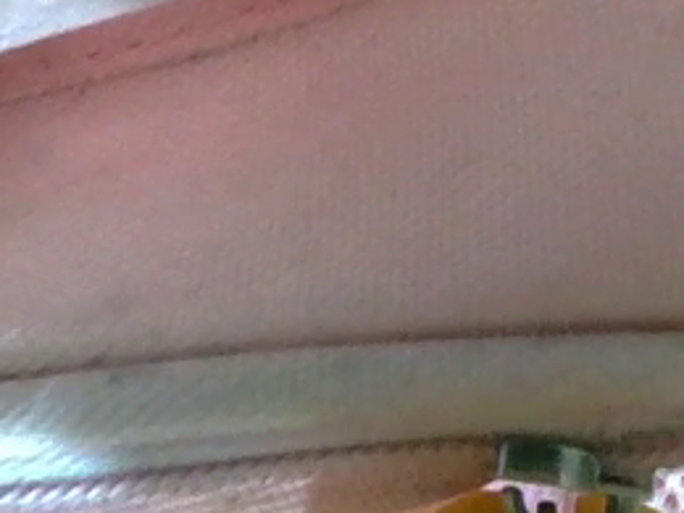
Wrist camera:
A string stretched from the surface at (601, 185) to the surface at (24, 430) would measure 4.1 centimetres.
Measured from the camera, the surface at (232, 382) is 7.1 centimetres away.
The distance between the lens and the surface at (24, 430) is 7.2 centimetres.
